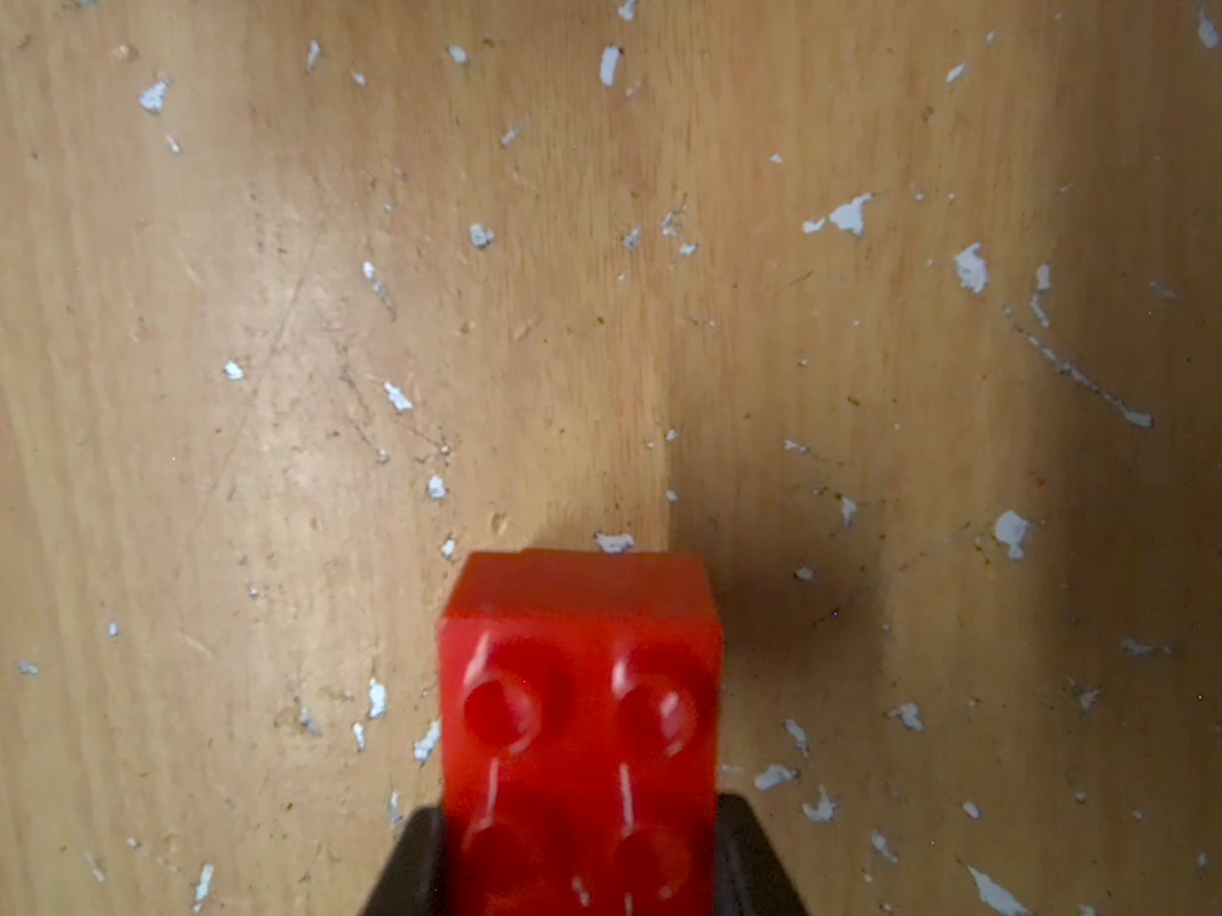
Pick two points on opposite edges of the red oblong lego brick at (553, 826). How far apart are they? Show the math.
Actual span: about 2.8 cm
Edges: (448, 826), (712, 826)
Span in the image = 712 - 448 = 264 px
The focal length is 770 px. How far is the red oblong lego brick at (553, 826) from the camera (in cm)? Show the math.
Distance from the camera = focal length * actual span / span in the image = 770 * 2.8 / 264 = 8.2 cm
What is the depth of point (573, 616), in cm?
8.0
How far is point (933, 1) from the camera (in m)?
0.144
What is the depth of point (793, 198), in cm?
15.0
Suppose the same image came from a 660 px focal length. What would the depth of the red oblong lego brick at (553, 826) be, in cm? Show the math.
Distance from the camera = focal length * actual span / span in the image = 660 * 2.8 / 264 = 7.0 cm
